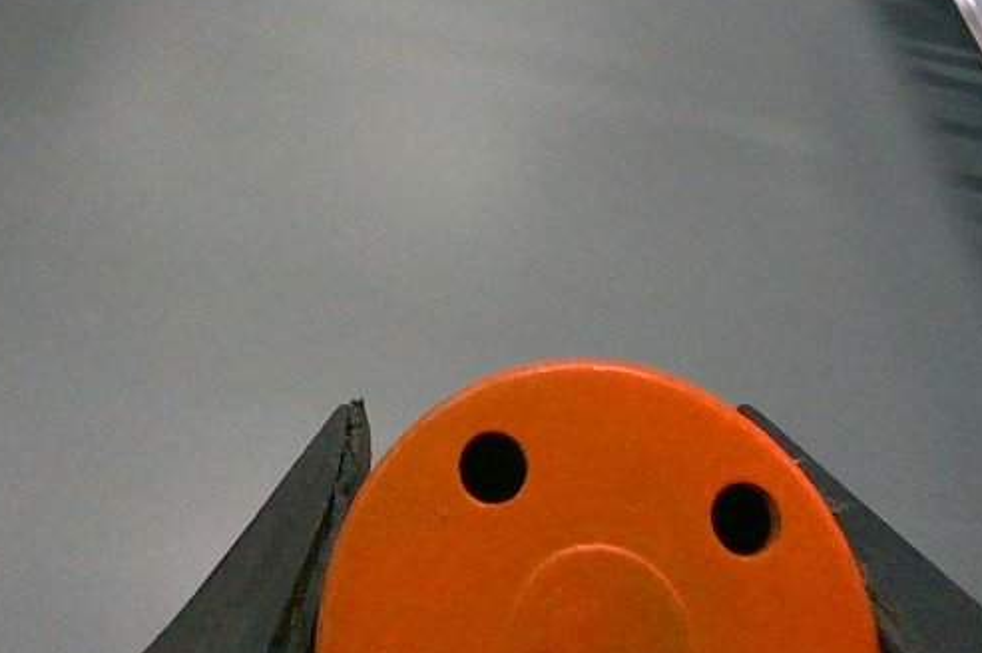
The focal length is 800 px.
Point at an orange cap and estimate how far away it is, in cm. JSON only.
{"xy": [584, 516], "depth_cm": 6.6}
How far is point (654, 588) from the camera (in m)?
0.063
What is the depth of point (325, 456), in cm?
7.7
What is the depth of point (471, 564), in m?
0.065
